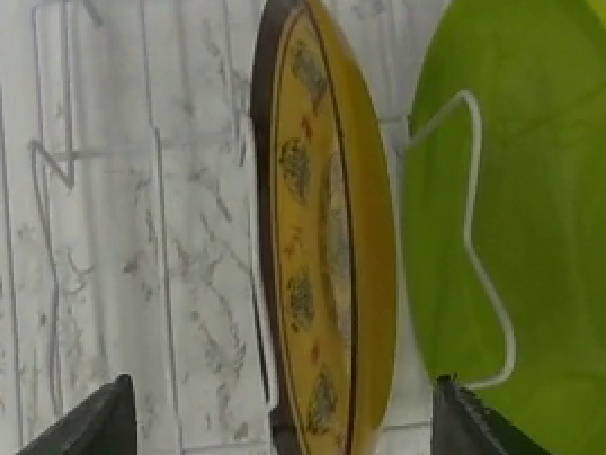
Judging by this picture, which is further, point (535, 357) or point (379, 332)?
point (535, 357)

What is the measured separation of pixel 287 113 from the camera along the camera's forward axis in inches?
10.36

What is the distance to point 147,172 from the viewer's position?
342 millimetres

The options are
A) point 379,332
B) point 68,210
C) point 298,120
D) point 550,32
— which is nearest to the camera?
point 379,332

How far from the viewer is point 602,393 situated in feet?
0.663

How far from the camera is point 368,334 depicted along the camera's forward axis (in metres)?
0.197

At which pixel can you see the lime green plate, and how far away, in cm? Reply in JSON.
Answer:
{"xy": [546, 192], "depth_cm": 22.5}

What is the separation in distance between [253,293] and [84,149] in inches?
3.45

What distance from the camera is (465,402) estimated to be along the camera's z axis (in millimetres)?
131

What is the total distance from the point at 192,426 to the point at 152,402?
1.8 cm

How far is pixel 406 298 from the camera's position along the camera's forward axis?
1.054ft

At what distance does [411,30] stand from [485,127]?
10.5cm

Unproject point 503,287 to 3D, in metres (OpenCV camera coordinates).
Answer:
(0.056, 0.017, 0.246)

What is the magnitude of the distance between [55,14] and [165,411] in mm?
164

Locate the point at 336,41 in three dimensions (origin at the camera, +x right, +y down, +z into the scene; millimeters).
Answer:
(8, -43, 208)

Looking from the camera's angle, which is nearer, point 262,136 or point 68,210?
point 262,136

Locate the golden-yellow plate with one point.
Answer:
(332,248)

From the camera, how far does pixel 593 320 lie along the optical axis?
20.6 centimetres

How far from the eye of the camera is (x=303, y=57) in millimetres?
246
